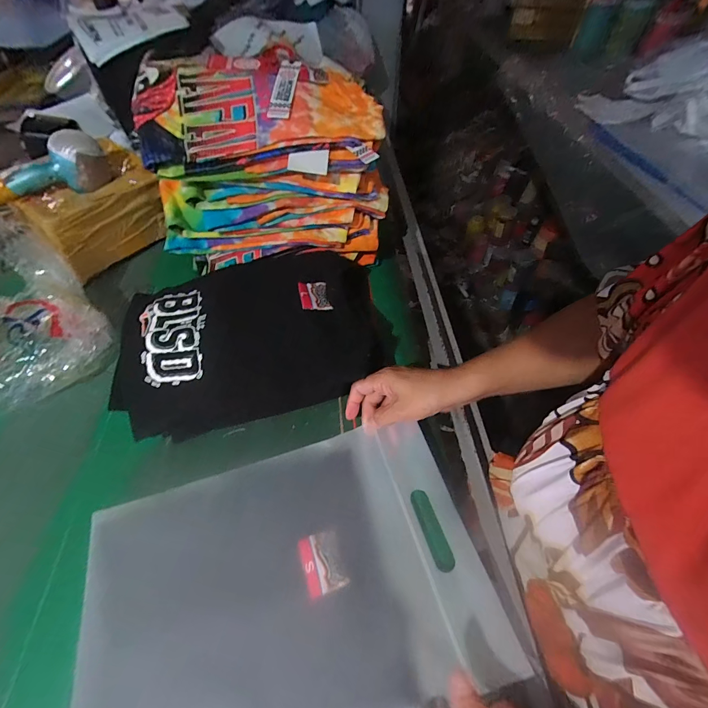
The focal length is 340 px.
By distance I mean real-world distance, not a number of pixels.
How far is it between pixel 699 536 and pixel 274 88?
56.0 cm

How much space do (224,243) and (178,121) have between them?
0.153 m

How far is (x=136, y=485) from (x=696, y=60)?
176.2 cm

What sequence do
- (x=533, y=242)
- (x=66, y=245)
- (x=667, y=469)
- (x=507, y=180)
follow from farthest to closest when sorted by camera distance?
(x=507, y=180) > (x=533, y=242) > (x=66, y=245) > (x=667, y=469)

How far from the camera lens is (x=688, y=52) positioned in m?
1.012

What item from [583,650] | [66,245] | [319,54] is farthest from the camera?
[319,54]

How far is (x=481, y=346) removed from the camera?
1.659m

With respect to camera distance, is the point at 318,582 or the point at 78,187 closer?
the point at 318,582

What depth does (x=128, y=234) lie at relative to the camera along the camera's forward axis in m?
0.595

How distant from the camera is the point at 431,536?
34.2 cm

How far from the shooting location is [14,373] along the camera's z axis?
1.482ft

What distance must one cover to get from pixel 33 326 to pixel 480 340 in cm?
160.3

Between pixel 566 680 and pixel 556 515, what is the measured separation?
144 millimetres

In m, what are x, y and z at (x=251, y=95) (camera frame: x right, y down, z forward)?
(-0.127, -0.320, 0.415)

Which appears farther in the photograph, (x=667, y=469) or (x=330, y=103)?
(x=330, y=103)

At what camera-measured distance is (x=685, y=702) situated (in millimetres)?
182

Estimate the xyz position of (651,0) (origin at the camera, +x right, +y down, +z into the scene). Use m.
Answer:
(0.974, -1.157, 1.099)

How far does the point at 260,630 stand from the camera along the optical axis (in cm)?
29.1

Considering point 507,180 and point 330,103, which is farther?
point 507,180

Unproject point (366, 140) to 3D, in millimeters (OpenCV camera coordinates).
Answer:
(15, -269, 422)

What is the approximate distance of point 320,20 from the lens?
1038 millimetres

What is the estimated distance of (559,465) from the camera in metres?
0.261

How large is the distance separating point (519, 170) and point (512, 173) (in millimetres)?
49
